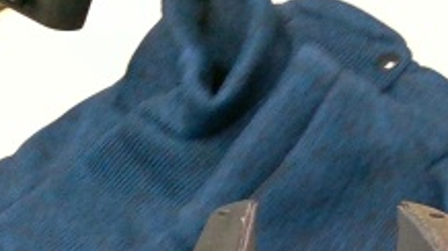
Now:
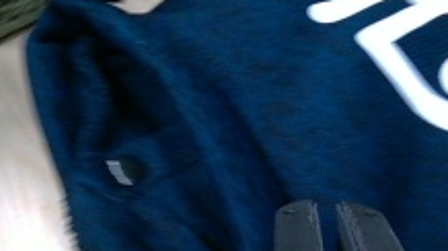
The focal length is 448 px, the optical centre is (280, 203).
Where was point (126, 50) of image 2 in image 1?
moved
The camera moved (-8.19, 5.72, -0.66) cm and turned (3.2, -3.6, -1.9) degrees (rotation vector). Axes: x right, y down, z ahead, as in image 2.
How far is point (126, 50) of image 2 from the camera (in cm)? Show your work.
Same point in image 1: it moved, so can't triangulate
Depth ~ 15.0 cm
